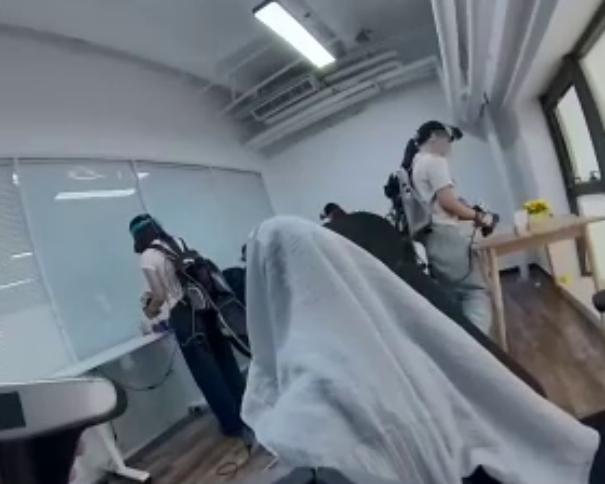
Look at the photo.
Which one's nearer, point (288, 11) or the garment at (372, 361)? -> garment at (372, 361)
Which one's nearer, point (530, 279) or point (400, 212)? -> point (400, 212)
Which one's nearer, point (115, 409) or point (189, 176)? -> point (115, 409)
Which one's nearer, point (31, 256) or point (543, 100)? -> point (31, 256)
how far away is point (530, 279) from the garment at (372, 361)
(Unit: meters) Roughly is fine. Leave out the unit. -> 3.8
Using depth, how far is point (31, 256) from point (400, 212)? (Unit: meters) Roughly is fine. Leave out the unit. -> 2.5
